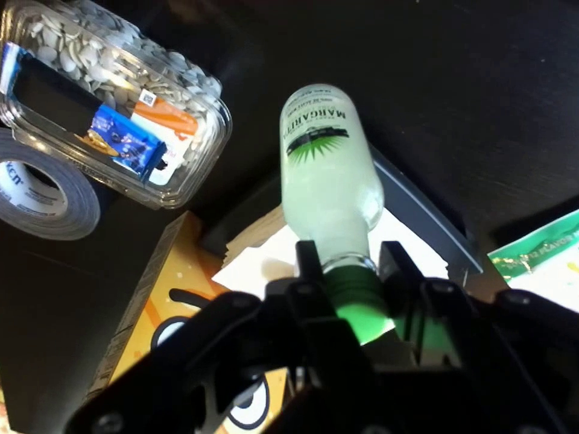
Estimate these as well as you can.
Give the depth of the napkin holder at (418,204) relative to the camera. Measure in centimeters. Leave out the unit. 43.3
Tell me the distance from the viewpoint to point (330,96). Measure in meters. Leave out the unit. 0.238
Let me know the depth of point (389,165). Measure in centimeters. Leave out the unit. 41.5
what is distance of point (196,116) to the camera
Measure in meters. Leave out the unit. 0.357
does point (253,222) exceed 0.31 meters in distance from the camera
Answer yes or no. Yes
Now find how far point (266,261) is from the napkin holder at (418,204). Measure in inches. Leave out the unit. 6.2
